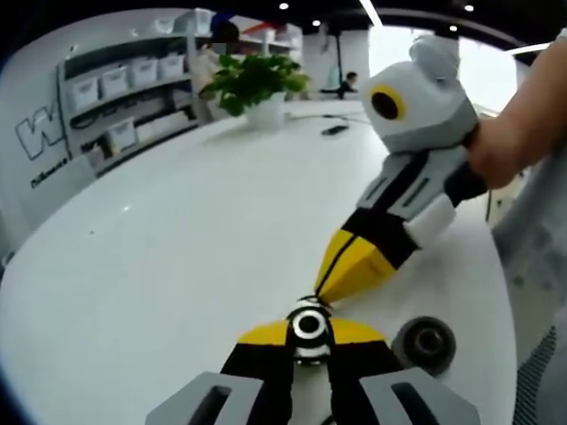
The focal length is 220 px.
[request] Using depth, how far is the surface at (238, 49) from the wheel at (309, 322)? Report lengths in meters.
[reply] 3.522
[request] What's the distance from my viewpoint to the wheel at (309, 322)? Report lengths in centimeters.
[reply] 12.2
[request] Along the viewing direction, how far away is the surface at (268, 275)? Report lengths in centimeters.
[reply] 18.3
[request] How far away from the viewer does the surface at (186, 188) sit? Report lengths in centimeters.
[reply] 37.8
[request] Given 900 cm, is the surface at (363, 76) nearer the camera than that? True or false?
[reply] true
